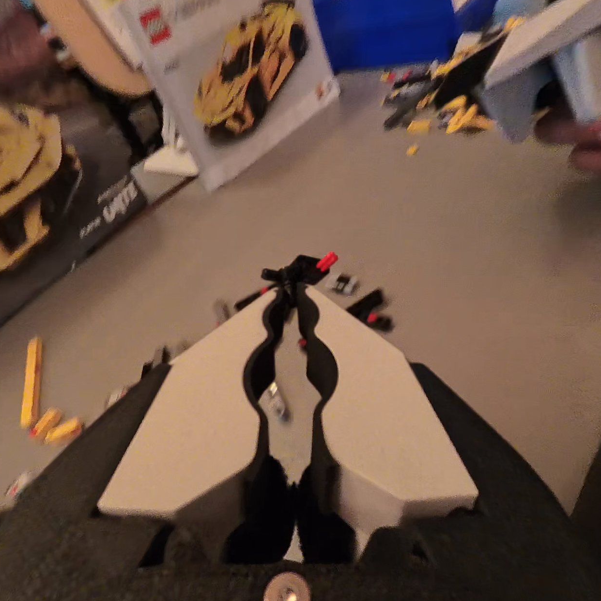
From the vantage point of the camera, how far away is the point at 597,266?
0.252 metres

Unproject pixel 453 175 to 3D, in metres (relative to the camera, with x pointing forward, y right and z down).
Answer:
(0.373, 0.142, -0.115)

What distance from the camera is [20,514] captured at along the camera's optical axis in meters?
0.060

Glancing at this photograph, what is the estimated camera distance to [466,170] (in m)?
0.373

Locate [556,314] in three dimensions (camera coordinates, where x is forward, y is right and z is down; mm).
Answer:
(236, 154, 9)

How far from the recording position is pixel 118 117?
6.338 feet

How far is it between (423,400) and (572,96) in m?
0.202

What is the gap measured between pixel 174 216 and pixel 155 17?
192mm

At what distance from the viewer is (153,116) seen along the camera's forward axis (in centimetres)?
233.0

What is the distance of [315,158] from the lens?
0.481 m

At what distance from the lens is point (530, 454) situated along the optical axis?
0.603 ft

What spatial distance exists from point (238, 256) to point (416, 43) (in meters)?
0.446

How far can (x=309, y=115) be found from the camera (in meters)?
0.580

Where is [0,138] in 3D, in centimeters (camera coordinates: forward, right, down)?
(38.6, -29.0, -15.5)

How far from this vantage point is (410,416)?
0.262 ft

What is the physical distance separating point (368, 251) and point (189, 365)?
25.6 cm
